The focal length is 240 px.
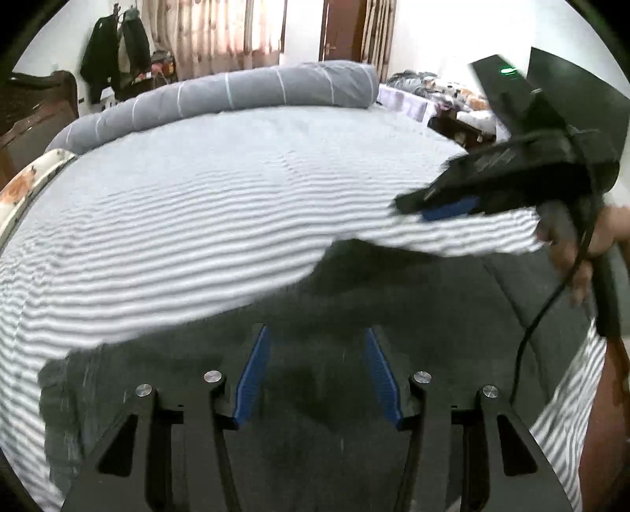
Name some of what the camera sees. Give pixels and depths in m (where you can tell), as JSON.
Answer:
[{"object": "bed", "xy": [236, 189], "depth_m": 0.326}, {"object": "curtains", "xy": [221, 28]}]

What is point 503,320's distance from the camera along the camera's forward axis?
0.678 ft

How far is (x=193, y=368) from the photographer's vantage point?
0.15 m

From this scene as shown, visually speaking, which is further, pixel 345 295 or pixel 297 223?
pixel 297 223

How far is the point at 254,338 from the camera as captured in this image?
0.343 feet

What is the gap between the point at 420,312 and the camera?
0.680ft

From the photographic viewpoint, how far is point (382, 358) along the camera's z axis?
9.0cm

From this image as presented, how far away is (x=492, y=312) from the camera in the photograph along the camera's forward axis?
8.40 inches

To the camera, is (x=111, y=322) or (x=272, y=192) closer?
(x=111, y=322)

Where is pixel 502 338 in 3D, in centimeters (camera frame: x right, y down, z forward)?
(19.7, 7.7, 19.2)

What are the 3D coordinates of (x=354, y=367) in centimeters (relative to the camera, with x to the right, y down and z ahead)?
(2.9, 7.7, 16.9)

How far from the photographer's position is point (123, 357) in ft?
0.47

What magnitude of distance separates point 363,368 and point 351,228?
0.17 m

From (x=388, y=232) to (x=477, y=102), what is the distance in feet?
6.61

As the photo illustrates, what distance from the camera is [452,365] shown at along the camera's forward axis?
17.3 cm

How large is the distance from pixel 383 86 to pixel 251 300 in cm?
293.6

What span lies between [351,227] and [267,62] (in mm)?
3461
